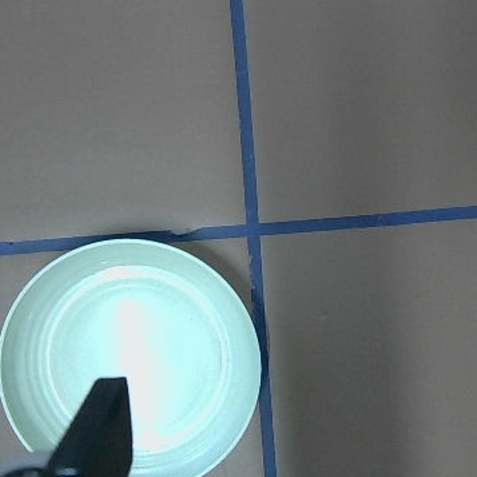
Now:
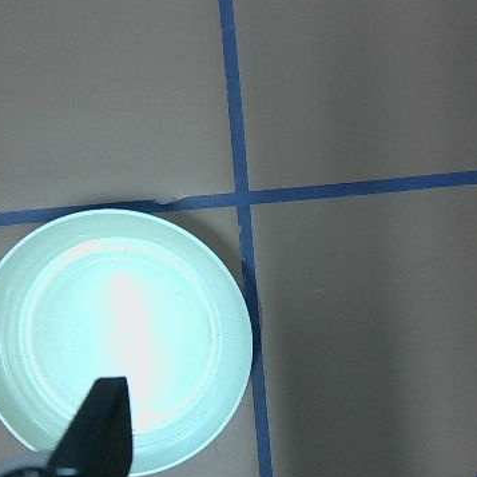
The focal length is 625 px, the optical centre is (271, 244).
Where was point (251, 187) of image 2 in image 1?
[262, 219]
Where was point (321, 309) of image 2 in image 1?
[326, 335]
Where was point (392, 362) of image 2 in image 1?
[393, 387]
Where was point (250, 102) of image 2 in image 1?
[261, 140]
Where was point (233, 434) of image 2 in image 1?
[241, 456]
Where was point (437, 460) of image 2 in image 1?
out of view
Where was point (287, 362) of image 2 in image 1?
[294, 386]
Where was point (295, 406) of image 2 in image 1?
[301, 429]
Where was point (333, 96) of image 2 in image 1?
[338, 136]
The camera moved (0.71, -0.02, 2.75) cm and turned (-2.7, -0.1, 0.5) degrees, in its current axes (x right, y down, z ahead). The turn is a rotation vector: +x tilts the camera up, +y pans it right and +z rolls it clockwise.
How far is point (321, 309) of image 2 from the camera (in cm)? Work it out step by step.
Same point in image 1: (326, 335)
Lens distortion: small
With the camera's turn undone = (326, 335) rotated by (2.7, 0.1, -0.5) degrees = (327, 305)
Parallax in x = 327 - 321 = 6 px, too small to triangulate
Depth by eye ~ 47.0 cm
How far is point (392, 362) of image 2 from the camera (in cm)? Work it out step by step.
Same point in image 1: (393, 387)
Lens distortion: small
With the camera's turn undone = (393, 387) rotated by (2.7, 0.1, -0.5) degrees = (394, 355)
Parallax in y = 355 - 362 = -7 px, too small to triangulate
Depth by eye ~ 47.7 cm
